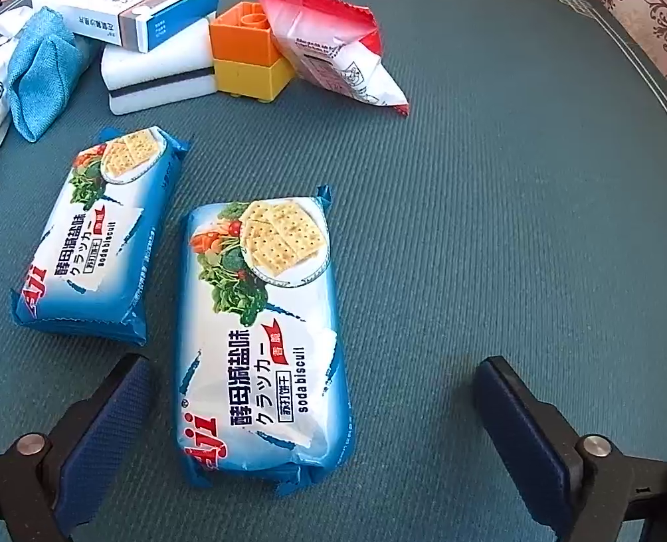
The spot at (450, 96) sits 20.1 centimetres from the camera.
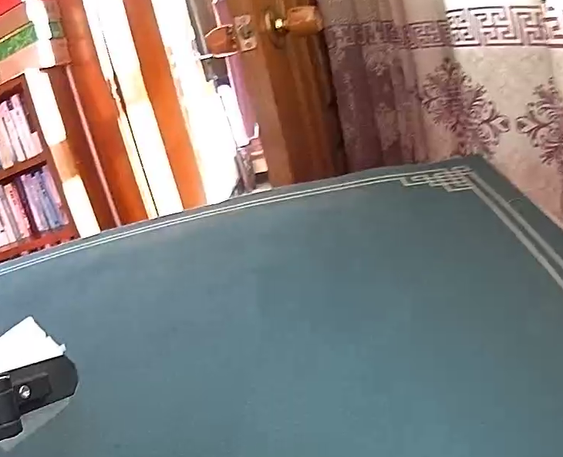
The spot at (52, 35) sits 129.2 centimetres from the camera.
